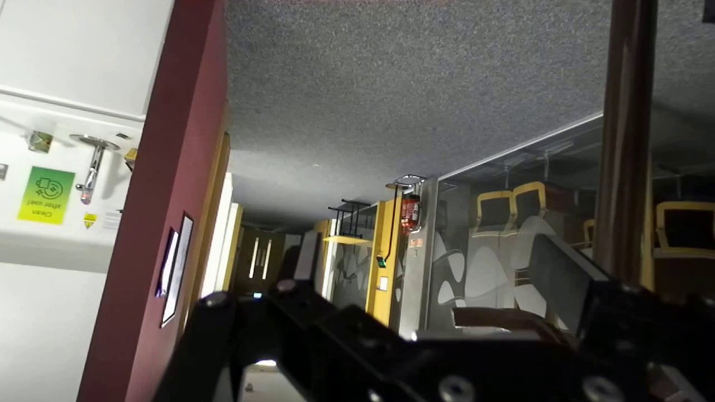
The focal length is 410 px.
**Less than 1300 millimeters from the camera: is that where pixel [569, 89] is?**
no

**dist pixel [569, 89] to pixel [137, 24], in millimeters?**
2542 millimeters

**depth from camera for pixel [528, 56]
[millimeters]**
2374 millimeters

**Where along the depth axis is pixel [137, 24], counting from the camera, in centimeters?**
184.3 centimeters

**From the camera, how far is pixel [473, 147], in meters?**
3.865 meters

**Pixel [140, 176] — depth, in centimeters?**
179.6 centimeters

